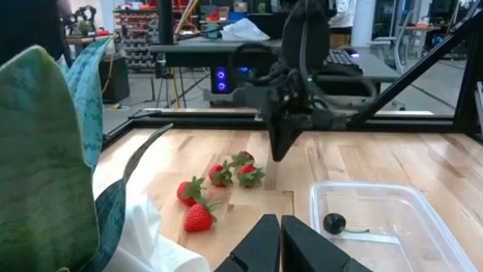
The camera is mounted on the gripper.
<question>If the column index for the strawberry at <189, 191> were accidentally copied from the small dark round fruit at <334, 219>, would it be too small or too large, with columns numbered left to right?</question>
<answer>Too large</answer>
<question>In a copy of this image mirrored left-to-right, is the strawberry at <189, 191> to the left or right of the small dark round fruit at <334, 219>?</question>
<answer>Right</answer>
<question>Gust hitting the container at <409, 250> on its outward-facing side: would it move left or right in the photo?</question>
<answer>Left</answer>
